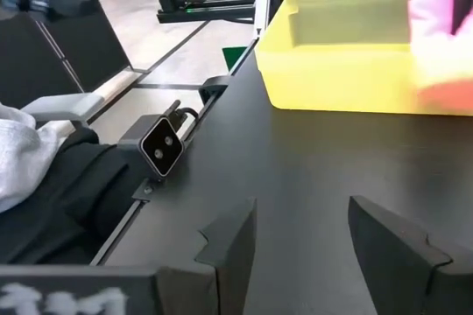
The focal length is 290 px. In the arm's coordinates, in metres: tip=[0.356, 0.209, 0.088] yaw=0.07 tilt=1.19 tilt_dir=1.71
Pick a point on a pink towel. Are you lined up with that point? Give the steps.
Pink towel: pixel (462, 78)
Where the gripper would land if it went straight down: (318, 304)
Error right in the image ≈ 0.143 m
Error up in the image ≈ 0.156 m
Image right, in the arm's axes = (cos(yaw), sin(yaw)) = (cos(0.07), sin(0.07)) = (0.998, 0.070)
Image up, in the arm's axes = (-sin(yaw), cos(yaw)) = (-0.070, 0.998)
Move = error right * image right + error up * image up = 0.143 * (0.998, 0.070) + 0.156 * (-0.070, 0.998) = (0.132, 0.166) m
Target = tip + move = (0.356, 0.209) + (0.132, 0.166) = (0.488, 0.375) m
Distance to move = sqrt(0.132^2 + 0.166^2) = 0.212 m
Lined up (within 0.02 m)? 0.212 >= 0.02, so no
